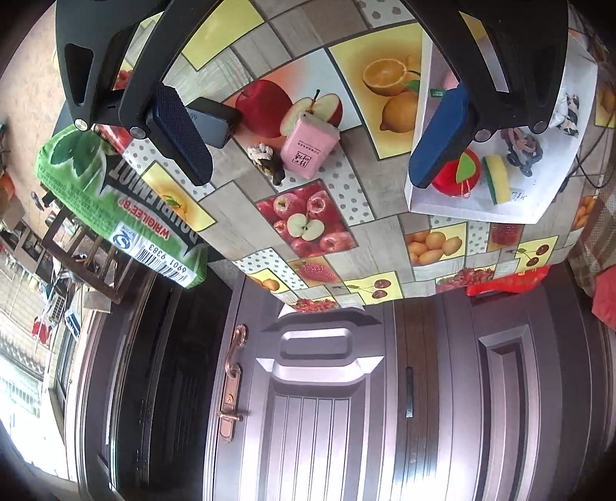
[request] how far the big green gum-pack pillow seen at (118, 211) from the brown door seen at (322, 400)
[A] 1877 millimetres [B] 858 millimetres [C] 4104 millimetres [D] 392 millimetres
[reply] [B] 858 millimetres
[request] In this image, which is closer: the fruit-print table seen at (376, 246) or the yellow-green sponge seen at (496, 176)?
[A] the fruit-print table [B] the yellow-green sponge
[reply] [B] the yellow-green sponge
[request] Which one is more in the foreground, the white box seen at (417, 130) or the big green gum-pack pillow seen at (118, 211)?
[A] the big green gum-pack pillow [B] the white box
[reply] [B] the white box
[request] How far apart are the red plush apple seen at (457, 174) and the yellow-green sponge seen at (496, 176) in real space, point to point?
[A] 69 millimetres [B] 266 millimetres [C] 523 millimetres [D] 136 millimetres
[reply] [A] 69 millimetres
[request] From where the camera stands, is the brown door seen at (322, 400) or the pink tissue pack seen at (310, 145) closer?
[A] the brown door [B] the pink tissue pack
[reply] [B] the pink tissue pack
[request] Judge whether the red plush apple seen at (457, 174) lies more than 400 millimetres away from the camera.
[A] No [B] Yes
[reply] [A] No
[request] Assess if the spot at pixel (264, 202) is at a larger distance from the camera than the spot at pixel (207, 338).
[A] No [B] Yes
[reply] [A] No
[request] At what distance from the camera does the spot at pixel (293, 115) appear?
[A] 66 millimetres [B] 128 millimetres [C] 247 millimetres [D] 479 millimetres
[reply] [C] 247 millimetres
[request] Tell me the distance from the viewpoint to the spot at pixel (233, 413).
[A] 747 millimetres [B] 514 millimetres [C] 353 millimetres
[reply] [A] 747 millimetres
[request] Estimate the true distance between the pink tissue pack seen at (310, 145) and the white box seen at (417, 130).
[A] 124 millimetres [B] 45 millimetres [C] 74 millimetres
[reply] [A] 124 millimetres
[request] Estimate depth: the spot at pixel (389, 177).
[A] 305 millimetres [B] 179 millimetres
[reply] [A] 305 millimetres
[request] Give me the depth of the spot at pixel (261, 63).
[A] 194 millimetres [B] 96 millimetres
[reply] [A] 194 millimetres
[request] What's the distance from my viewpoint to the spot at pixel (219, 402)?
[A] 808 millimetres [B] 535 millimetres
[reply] [A] 808 millimetres
